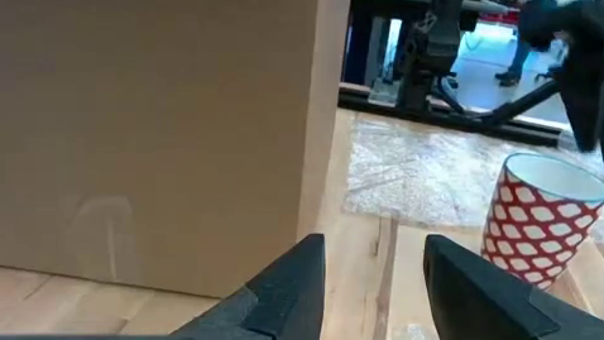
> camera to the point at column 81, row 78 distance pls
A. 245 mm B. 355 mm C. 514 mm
A.
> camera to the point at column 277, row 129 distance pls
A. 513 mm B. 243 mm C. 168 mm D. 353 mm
B.
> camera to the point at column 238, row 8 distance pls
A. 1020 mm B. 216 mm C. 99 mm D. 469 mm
B.
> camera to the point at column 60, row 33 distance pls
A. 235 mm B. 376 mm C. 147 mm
A.
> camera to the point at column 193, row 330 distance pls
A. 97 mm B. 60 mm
B.
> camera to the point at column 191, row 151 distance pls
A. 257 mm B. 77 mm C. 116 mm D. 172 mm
A.
